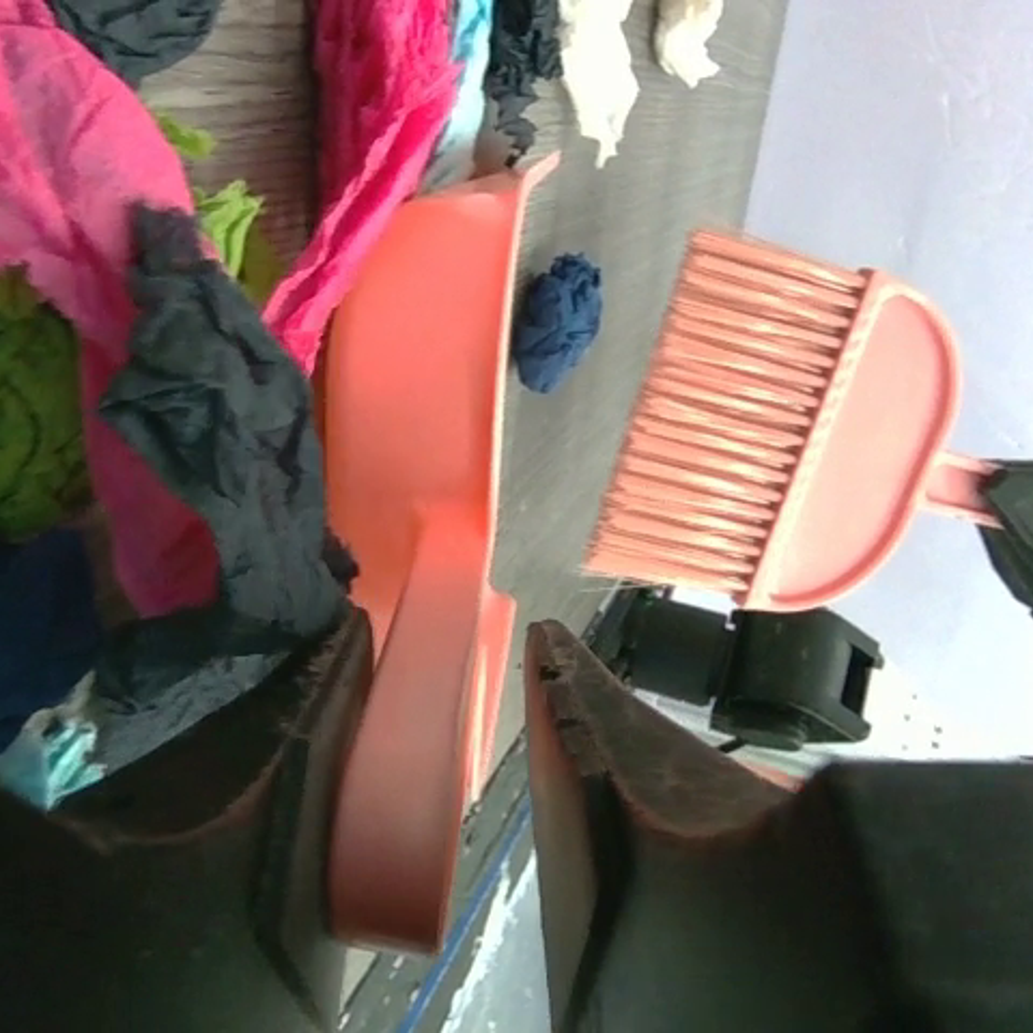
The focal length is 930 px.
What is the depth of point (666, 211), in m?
0.46
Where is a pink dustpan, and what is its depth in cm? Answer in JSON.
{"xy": [412, 397], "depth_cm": 15.8}
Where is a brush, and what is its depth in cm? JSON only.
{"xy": [780, 468], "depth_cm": 30.9}
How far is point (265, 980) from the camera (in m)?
0.08
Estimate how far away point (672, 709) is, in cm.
59.1
